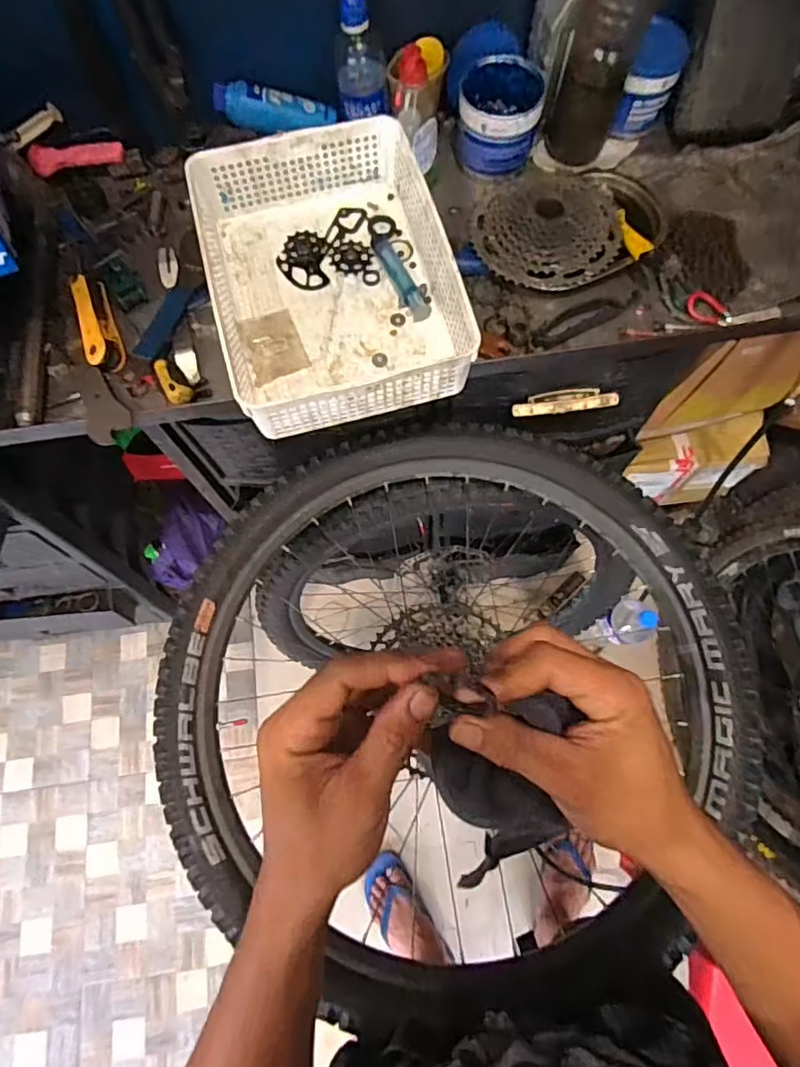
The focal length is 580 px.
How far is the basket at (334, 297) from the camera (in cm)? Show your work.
Opposite edges: (297, 130), (369, 419)
Actual size ≈ 32.8 cm
Size in the image = √((369 - 297)² + (419 - 130)²) = 298 px
Distance from the camera = focal length × actual size / size in the image = 580 × 32.8 / 298 = 63.8 cm
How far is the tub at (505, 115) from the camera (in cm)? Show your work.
Opposite edges: (498, 54), (498, 177)
Actual size ≈ 15.6 cm
Size in the image = 177 - 54 = 123 px
Distance from the camera = focal length × actual size / size in the image = 580 × 15.6 / 123 = 73.6 cm
